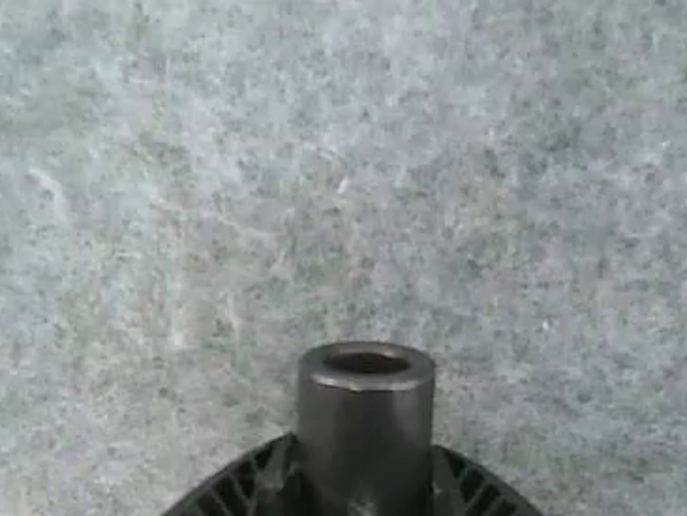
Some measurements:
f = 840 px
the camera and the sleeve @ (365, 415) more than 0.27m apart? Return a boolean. False
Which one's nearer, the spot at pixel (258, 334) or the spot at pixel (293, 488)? It looks like the spot at pixel (293, 488) is nearer.
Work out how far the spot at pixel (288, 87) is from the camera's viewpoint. Approximately 0.148m.
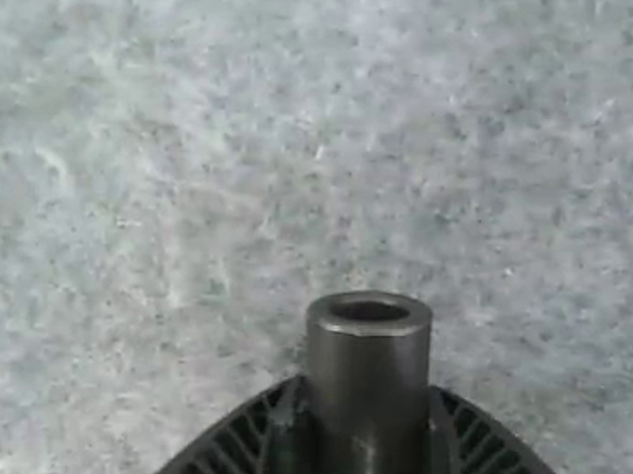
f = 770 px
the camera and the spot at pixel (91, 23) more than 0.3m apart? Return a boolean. False
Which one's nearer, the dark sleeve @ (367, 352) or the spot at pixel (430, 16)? It looks like the dark sleeve @ (367, 352) is nearer.
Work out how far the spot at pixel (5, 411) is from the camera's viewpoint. Approximately 0.151m.
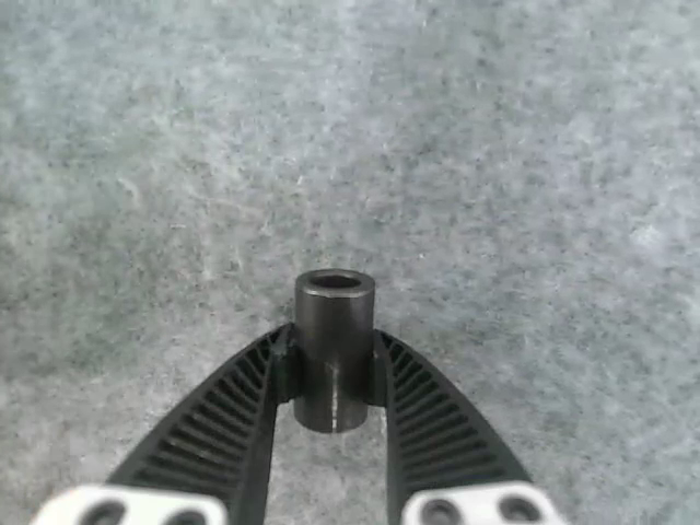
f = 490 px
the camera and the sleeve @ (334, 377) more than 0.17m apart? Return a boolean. False
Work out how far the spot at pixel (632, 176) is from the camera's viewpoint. Approximately 0.139m.
